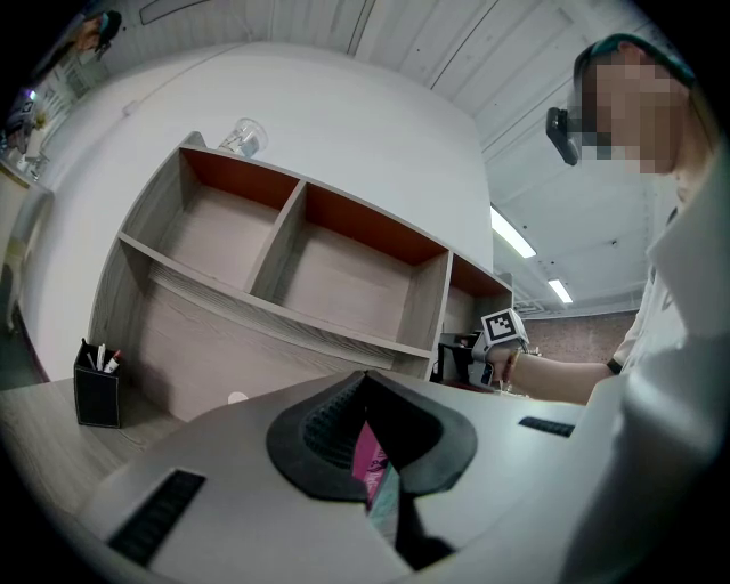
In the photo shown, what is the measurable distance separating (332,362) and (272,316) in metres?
0.153

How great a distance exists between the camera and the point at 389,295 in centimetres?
40.7

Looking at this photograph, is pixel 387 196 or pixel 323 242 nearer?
pixel 323 242

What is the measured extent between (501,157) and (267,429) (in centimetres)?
222.2

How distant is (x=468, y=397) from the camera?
6.7 cm

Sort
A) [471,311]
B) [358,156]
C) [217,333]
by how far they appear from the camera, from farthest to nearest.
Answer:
[471,311] > [358,156] > [217,333]

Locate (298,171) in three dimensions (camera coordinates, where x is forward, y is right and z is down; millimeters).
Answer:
(372, -170, -304)

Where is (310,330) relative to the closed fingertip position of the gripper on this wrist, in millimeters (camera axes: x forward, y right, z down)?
(218, -115, 25)

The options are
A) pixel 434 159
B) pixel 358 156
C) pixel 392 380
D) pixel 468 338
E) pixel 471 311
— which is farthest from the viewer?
pixel 434 159

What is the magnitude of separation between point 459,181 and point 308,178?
638mm

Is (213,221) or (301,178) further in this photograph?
(213,221)

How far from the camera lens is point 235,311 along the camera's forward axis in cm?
29.0

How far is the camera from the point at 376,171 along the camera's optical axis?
1.474 feet

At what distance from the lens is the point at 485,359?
0.937 ft

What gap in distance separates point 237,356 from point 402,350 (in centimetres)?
31.3

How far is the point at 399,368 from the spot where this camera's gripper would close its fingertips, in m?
0.260

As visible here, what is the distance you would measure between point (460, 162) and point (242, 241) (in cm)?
90.9

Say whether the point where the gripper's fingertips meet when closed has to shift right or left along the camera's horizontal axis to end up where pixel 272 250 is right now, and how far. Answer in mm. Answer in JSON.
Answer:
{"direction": "left", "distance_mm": 144}

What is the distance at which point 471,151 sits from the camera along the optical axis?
2.320ft

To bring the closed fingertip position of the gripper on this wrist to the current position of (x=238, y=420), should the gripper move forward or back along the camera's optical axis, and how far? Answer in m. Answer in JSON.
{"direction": "back", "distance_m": 0.061}

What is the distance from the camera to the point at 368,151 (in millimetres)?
455

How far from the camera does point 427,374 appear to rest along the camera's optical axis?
26.3 centimetres

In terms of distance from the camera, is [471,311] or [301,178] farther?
[471,311]

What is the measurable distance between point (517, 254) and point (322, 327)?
10.973 ft

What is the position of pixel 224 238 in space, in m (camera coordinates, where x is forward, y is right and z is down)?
(0.302, -0.303, -0.112)

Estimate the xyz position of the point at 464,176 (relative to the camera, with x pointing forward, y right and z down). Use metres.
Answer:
(0.611, 0.440, -0.504)

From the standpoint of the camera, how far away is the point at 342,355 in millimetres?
344
